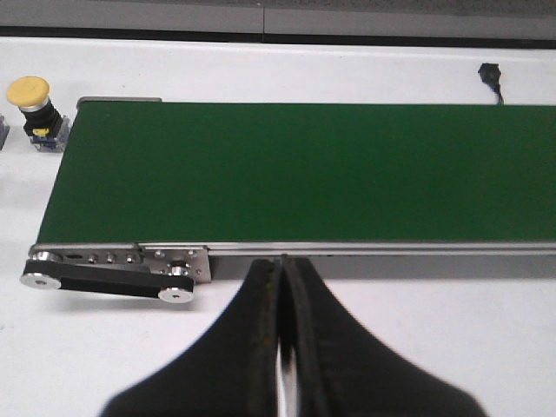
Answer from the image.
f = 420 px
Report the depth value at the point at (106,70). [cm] 53 centimeters
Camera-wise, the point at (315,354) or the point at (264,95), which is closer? The point at (315,354)
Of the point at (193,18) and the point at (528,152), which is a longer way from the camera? The point at (193,18)
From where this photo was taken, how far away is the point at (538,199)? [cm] 36 centimeters
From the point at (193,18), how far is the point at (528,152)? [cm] 42 centimeters
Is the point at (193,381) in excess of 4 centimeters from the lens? Yes
